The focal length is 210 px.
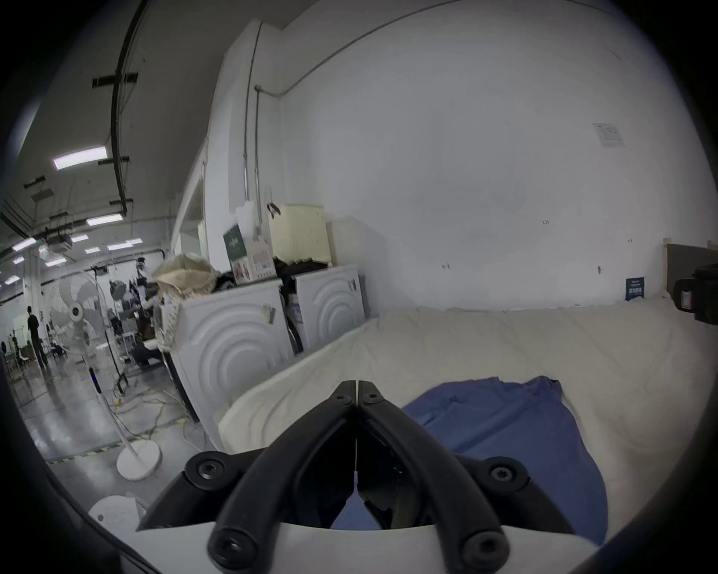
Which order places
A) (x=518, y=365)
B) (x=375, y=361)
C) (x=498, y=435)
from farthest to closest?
(x=375, y=361) > (x=518, y=365) > (x=498, y=435)

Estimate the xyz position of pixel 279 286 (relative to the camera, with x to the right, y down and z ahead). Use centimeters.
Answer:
(-38.1, -0.6, 97.2)

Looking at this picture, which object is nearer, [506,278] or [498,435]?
[498,435]

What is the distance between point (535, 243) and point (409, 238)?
2.588 ft

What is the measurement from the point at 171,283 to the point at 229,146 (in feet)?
5.498

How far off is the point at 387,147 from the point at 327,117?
0.776m

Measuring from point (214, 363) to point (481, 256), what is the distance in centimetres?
142.0

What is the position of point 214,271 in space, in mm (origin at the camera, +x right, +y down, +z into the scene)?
(-635, -71, 793)

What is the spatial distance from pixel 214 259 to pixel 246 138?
4.370 ft

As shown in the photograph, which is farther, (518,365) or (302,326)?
(302,326)

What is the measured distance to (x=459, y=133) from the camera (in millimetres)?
976

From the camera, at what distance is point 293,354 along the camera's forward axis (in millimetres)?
1039

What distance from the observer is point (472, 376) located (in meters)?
0.503

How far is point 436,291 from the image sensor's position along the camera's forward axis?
1.309 m

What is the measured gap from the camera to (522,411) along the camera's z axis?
32.0 cm

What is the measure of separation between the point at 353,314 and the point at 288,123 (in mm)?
2182

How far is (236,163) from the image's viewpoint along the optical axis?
157.2 cm

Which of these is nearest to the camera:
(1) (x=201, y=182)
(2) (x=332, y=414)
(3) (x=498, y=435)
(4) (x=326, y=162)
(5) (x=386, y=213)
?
(2) (x=332, y=414)

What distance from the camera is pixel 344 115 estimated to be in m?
1.410

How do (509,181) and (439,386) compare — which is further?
(509,181)

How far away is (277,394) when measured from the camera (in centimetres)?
58.6

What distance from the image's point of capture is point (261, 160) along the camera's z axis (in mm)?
1769

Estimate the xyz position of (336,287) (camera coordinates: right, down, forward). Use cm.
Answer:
(-13.8, -0.6, 129.5)
